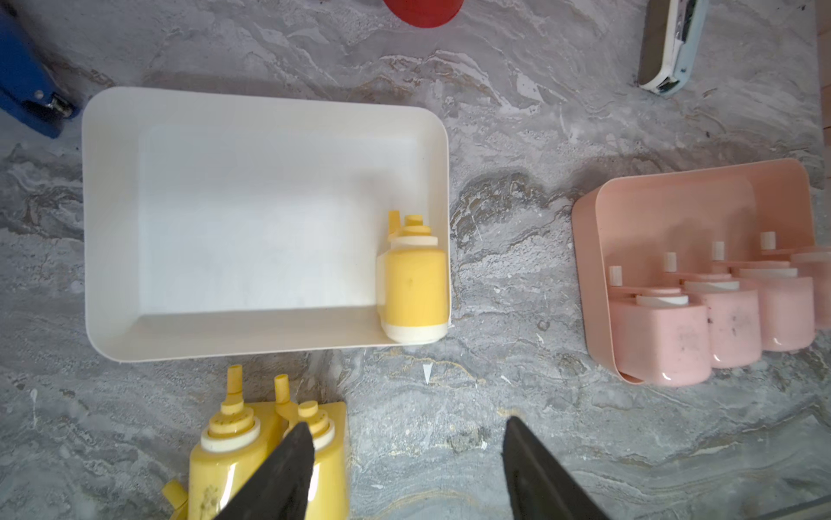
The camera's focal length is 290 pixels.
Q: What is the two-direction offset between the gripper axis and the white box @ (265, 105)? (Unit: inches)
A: left by 4.4 inches, up by 3.6 inches
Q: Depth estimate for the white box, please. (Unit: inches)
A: 8.9 inches
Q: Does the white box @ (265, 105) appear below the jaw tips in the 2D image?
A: no
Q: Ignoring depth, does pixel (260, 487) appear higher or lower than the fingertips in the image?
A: lower
